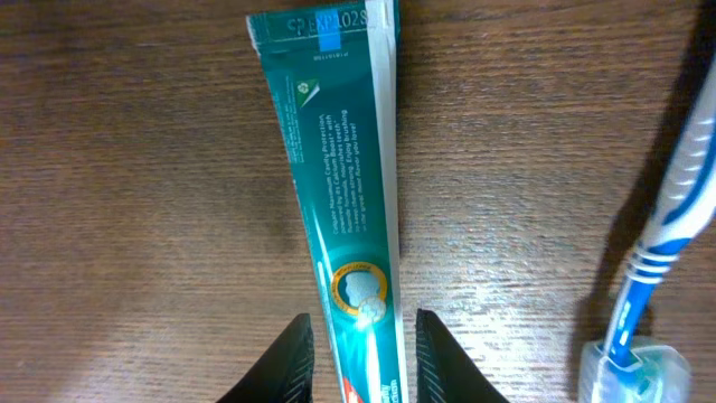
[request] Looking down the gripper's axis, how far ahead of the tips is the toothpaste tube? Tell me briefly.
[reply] Around 0.012 meters to go.
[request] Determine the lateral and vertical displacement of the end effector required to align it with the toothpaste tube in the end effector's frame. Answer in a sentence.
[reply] That's 0.006 meters left and 0.069 meters up.
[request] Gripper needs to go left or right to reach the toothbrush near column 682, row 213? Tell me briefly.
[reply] Right, no doubt.
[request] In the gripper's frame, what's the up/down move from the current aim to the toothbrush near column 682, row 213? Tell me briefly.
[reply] Around 0.032 meters up, I think.
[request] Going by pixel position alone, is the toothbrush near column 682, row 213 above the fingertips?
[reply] Yes.
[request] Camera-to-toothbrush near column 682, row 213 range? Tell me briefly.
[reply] Roughly 0.088 meters from the viewpoint.
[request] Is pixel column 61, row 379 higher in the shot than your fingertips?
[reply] No.
